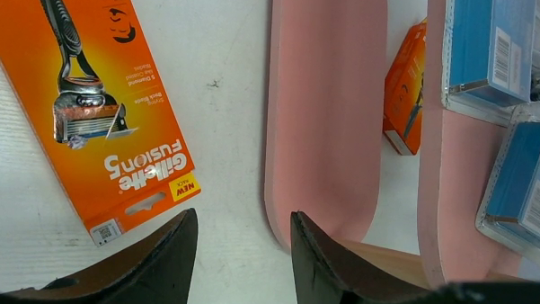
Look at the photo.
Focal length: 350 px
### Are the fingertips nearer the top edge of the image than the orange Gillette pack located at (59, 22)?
Nope.

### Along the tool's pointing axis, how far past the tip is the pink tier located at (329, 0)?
316 millimeters.

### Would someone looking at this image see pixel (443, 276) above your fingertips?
Nope.

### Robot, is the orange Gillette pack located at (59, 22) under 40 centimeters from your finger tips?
Yep.

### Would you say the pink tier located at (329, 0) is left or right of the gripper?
Right.

